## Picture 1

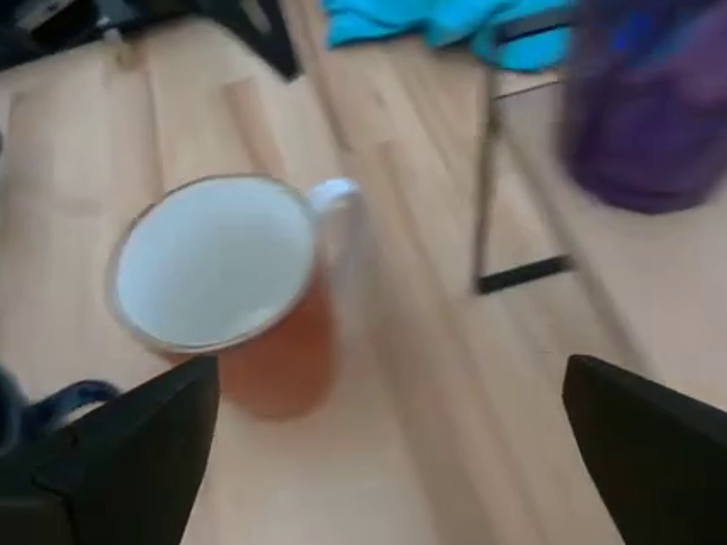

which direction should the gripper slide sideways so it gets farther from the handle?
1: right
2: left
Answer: 1
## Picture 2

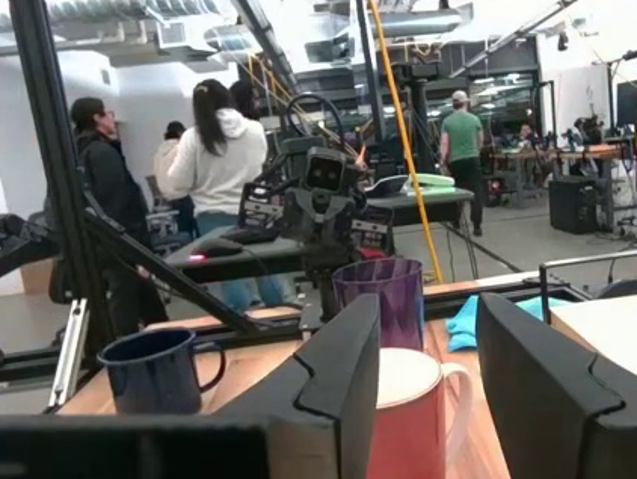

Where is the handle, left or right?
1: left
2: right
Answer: 2
